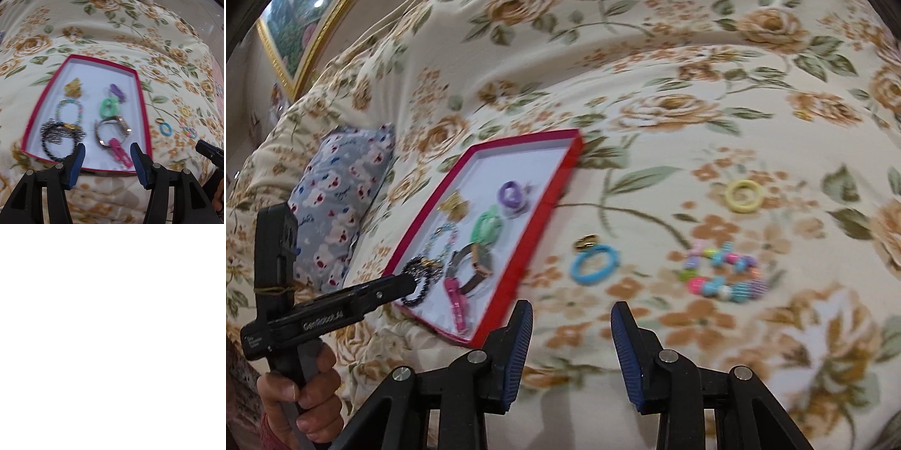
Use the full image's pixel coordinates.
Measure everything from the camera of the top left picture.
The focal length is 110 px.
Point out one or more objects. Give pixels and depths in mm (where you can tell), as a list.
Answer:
- watch [111,131]: 200 mm
- pastel bead bracelet [69,110]
- pink clip [120,152]: 166 mm
- purple clip [117,89]: 254 mm
- red box [142,103]: 242 mm

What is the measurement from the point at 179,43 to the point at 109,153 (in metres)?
0.834

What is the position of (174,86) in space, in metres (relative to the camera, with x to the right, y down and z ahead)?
(0.269, -0.111, 0.389)

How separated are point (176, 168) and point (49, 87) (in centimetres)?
31.0

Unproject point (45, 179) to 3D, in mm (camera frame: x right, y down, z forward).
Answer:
(-51, 51, 57)

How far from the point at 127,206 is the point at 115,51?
1.638 feet

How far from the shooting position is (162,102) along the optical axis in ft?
0.995

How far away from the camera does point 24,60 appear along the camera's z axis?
0.270 meters

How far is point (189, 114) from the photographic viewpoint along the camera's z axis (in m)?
0.312

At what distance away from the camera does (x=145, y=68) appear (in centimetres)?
39.3

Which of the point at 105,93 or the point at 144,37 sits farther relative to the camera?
the point at 144,37

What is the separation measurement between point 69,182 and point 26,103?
21.3 centimetres

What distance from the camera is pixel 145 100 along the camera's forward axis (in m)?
0.287

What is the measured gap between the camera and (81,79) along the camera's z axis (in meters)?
0.259

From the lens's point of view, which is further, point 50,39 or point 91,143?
point 50,39

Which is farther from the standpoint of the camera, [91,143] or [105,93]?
[105,93]

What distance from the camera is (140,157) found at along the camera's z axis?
8.7cm

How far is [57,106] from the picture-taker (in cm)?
19.3
